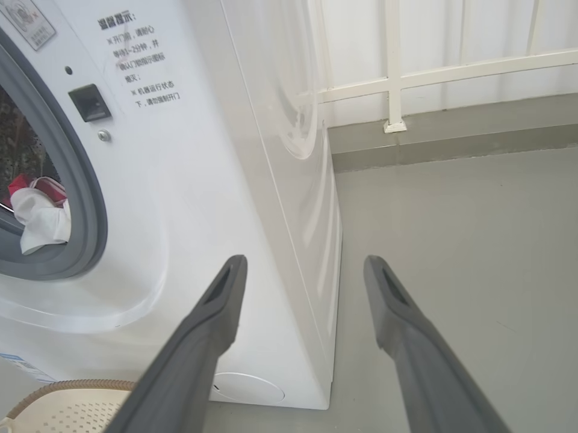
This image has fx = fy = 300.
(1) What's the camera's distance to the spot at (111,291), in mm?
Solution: 327 millimeters
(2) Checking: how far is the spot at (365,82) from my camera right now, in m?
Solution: 0.85 meters
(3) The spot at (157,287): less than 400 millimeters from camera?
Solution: Yep
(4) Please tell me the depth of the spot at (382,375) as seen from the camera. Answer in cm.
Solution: 44 centimeters
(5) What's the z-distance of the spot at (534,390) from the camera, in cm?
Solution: 37 centimeters
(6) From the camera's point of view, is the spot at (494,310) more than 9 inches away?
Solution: Yep
